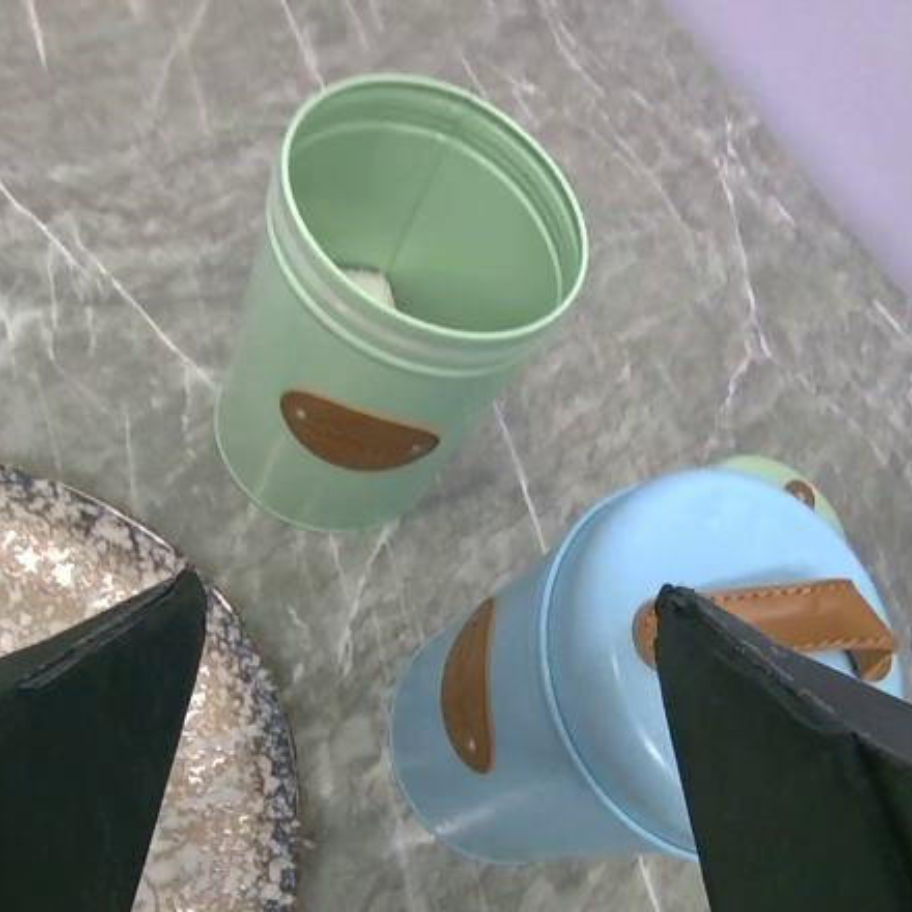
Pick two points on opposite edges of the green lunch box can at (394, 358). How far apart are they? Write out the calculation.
Actual size ≈ 17.9 cm
Edges: (352, 530), (462, 91)
Size in the image = √((462 - 352)² + (530 - 91)²) = 453 px
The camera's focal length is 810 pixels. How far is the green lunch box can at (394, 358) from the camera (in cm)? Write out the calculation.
Depth = focal length × actual size / size in the image = 810 × 17.9 / 453 = 32.0 cm
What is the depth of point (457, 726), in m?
0.27
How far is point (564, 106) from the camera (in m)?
0.56
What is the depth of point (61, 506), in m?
0.31
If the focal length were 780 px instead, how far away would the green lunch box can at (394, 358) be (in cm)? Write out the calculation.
Depth = focal length × actual size / size in the image = 780 × 17.9 / 453 = 30.8 cm
